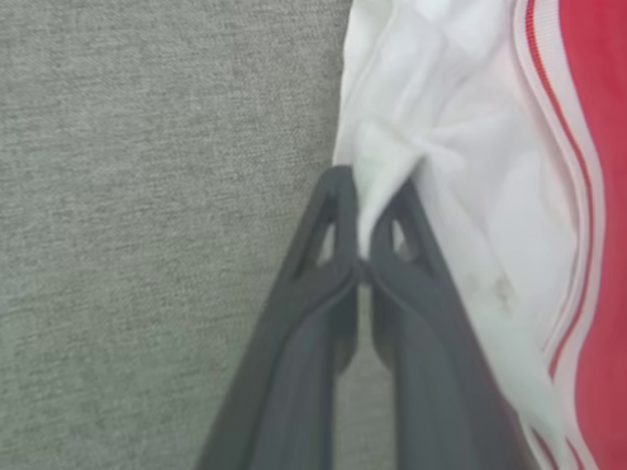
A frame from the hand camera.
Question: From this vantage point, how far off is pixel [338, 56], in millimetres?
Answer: about 175 mm

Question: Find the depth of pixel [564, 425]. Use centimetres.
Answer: about 16.8 cm

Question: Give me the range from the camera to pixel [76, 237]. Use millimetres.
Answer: about 160 mm

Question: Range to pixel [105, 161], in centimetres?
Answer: about 16.3 cm

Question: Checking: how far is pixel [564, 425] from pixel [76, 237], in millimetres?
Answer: about 135 mm

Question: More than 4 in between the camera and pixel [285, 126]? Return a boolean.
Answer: true

